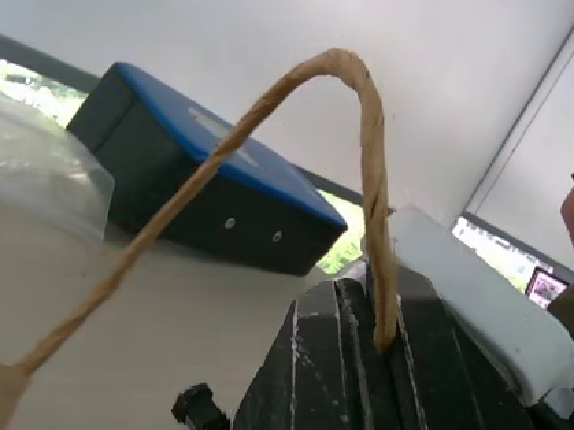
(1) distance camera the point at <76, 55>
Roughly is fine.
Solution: 75cm
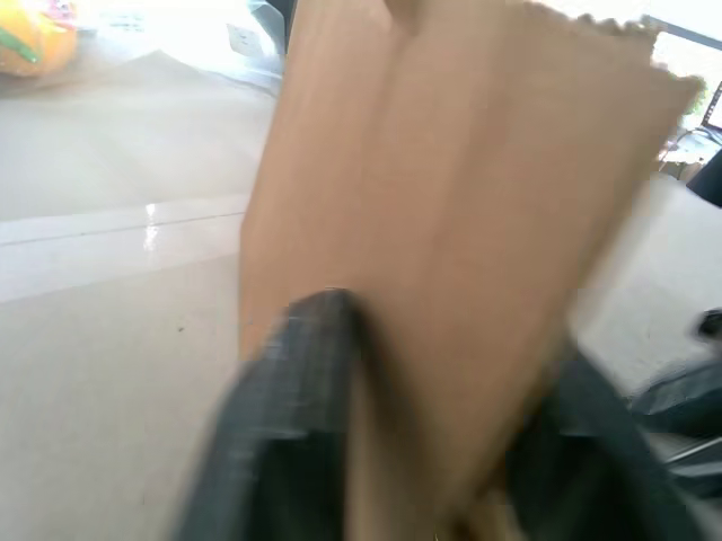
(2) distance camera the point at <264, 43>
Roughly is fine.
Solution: 44cm
